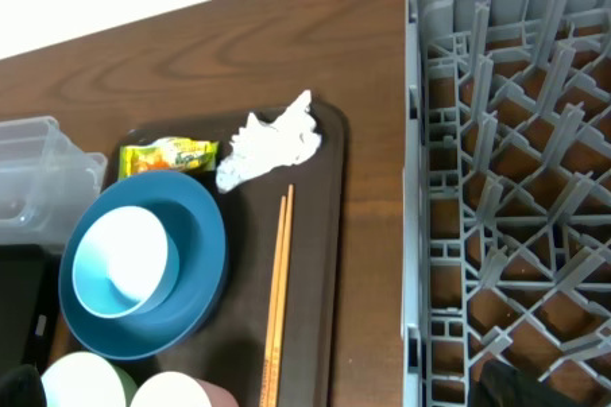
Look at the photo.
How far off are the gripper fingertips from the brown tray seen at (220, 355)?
13.8 inches

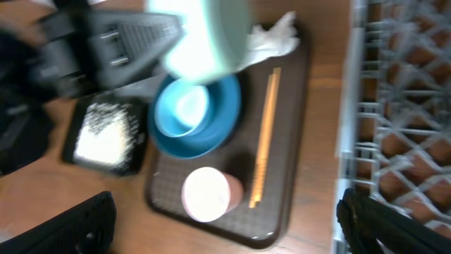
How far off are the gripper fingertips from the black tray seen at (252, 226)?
12.5 inches

